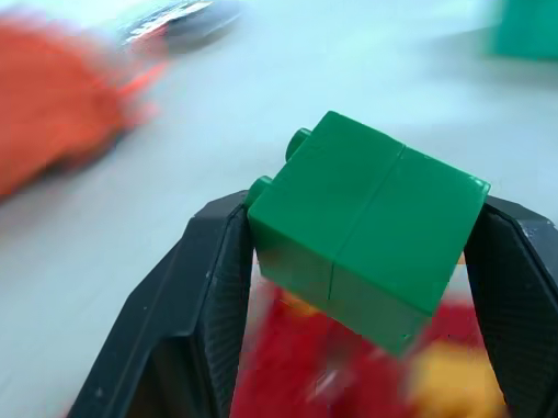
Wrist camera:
the green block at (362, 225) width across ... 45 mm.
